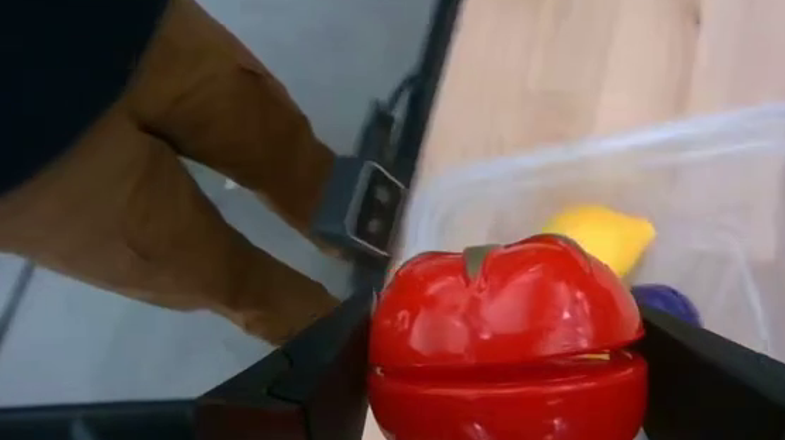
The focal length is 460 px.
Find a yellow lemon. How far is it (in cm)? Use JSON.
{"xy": [600, 236], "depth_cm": 20.1}
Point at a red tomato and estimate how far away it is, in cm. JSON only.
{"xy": [507, 351], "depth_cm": 7.5}
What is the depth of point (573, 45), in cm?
28.3
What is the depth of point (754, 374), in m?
0.07
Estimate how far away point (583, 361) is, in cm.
7.7
